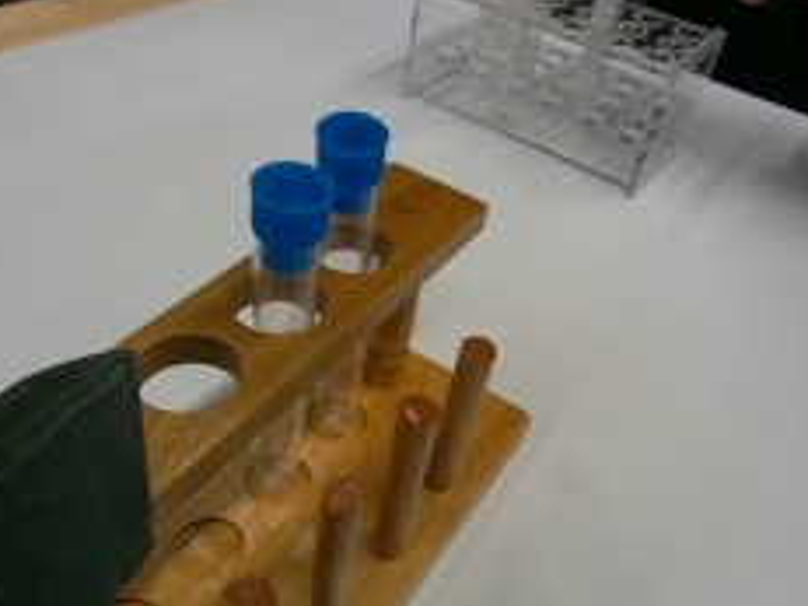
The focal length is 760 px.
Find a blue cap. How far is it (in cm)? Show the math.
Position in the image: (351, 134)
Edge pixels: (353, 113), (353, 211)
Span in the image = 211 - 113 = 98 px
Actual span ≈ 2.2 cm
Distance = focal length · actual span / span in the image = 760 · 2.2 / 98 = 17.1 cm
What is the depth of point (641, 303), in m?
0.34
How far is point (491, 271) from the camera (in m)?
0.34
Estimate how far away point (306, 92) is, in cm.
44.3
